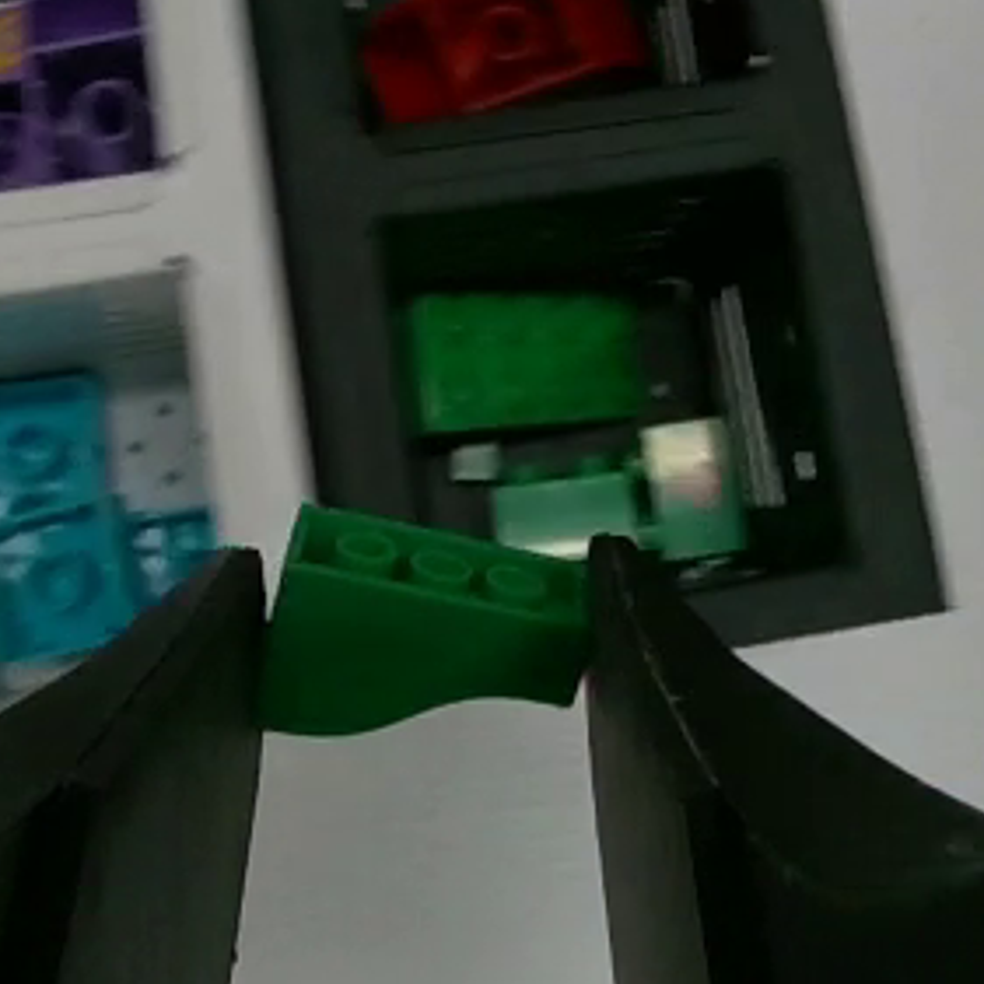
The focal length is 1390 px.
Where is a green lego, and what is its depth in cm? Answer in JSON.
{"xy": [393, 625], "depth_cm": 13.9}
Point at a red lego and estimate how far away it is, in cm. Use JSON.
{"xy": [534, 22], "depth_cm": 32.4}
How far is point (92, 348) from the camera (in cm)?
30.7
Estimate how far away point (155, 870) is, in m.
0.092
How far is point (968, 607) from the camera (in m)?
0.373
